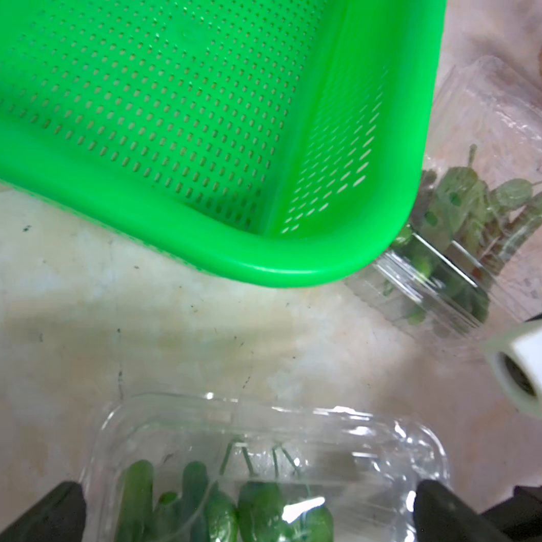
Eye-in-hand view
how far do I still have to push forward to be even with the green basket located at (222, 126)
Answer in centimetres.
Approximately 19.4 cm.
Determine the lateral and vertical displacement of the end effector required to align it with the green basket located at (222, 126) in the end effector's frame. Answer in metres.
It's 0.014 m left and 0.083 m up.
